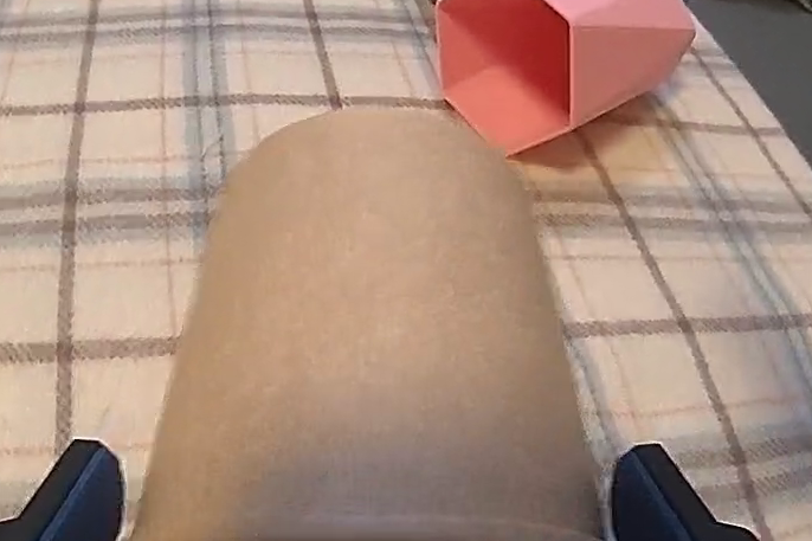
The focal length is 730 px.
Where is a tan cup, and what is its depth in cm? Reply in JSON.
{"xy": [368, 464], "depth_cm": 9.0}
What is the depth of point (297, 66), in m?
0.269
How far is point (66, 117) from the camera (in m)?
0.236
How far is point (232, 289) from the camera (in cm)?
12.4
